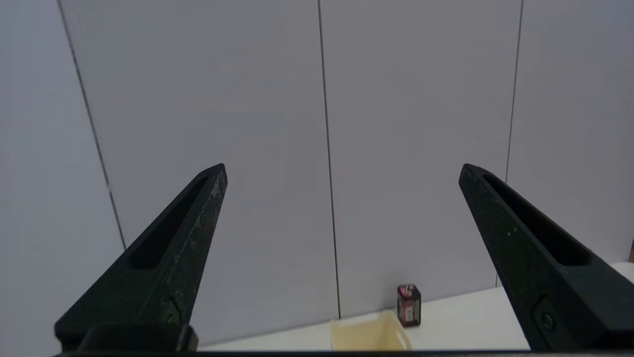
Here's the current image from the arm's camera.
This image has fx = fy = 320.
(1) Check whether the width of the dark box is under 10cm.
Solution: Yep.
(2) real length of the dark box? Roughly is fine.
Solution: 9cm.
(3) How far off is the dark box from whoever took this picture? Roughly is fine.
Solution: 66cm.
(4) Find the distance between the bin and the camera. Roughly is fine.
Solution: 56cm.
